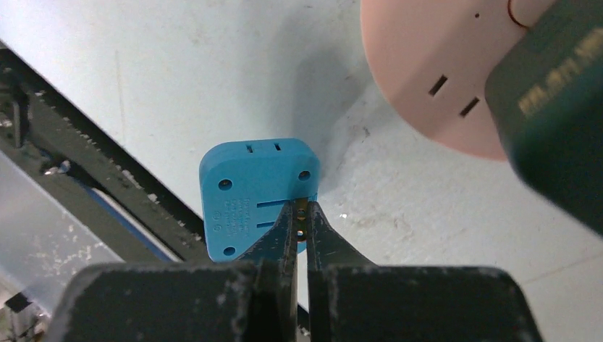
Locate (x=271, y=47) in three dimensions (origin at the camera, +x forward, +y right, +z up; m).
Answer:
(0.154, -0.015, 0.061)

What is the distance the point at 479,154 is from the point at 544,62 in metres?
0.056

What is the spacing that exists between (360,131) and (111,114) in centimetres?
18.4

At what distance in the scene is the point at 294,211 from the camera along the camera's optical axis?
0.130m

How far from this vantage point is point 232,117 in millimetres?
184

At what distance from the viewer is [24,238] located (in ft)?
1.370

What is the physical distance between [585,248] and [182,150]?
22.9 cm

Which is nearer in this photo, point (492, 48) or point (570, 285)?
point (492, 48)

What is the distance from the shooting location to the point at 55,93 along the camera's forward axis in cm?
24.7

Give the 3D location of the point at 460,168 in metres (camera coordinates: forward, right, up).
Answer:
(0.144, 0.074, 0.001)

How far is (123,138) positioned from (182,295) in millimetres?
239

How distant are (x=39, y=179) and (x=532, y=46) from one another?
401mm

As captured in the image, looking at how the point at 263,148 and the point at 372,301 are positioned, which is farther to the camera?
the point at 263,148

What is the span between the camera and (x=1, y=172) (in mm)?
348

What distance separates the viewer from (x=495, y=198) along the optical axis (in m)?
0.143

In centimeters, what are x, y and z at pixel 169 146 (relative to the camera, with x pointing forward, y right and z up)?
(21.8, -9.2, 1.7)

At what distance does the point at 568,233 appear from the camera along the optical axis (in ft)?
0.449

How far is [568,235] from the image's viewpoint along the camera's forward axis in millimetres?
137

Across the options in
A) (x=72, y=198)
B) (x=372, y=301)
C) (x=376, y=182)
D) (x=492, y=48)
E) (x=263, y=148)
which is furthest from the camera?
(x=72, y=198)

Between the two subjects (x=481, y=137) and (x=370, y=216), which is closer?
(x=481, y=137)

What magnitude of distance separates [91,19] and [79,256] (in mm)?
296

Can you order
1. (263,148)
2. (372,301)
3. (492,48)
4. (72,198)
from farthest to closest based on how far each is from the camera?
(72,198)
(263,148)
(492,48)
(372,301)

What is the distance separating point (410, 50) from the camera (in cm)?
10.3
